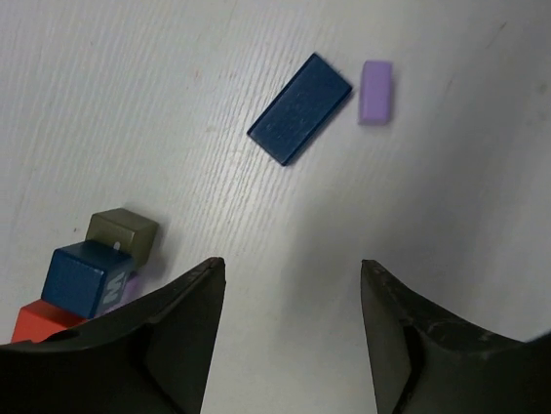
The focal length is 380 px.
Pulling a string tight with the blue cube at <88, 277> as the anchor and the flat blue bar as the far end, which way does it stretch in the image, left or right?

Right

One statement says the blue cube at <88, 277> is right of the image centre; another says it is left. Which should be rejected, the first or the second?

The first

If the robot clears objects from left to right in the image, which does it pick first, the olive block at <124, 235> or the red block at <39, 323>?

The red block

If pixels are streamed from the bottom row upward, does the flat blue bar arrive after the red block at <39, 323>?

Yes

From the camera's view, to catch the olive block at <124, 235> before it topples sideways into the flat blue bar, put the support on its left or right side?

Right

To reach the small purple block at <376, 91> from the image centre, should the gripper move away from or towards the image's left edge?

Away from

